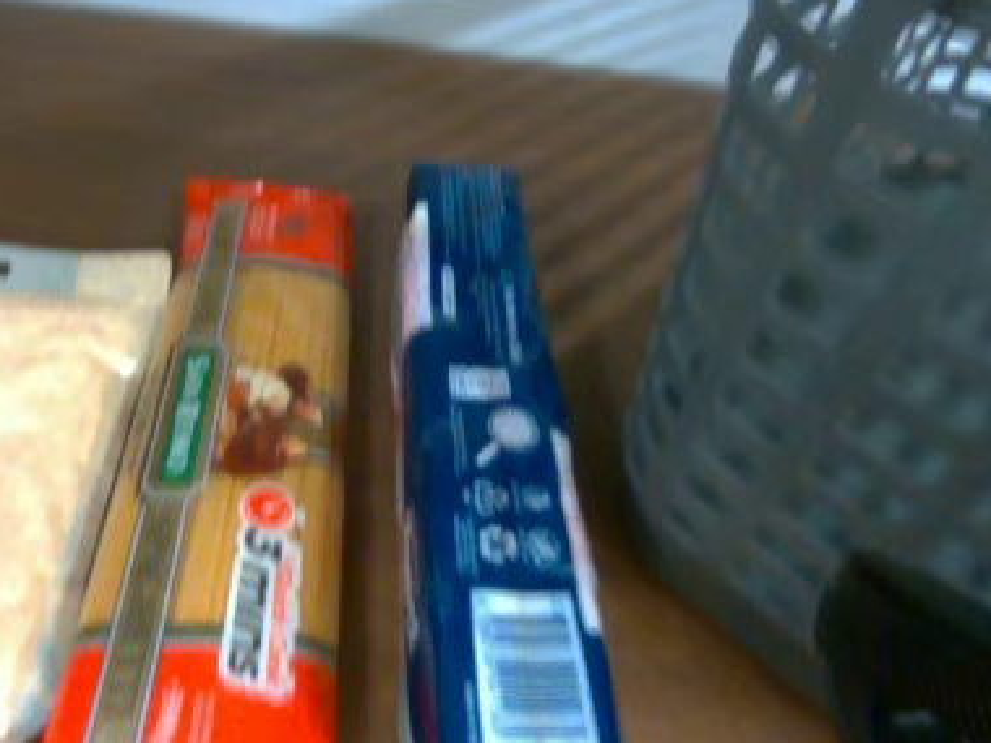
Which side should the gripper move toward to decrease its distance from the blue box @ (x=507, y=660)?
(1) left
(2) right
(2)
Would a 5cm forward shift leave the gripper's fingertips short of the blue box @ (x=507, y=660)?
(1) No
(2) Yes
(2)
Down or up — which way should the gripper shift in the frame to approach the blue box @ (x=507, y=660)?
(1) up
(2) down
(2)
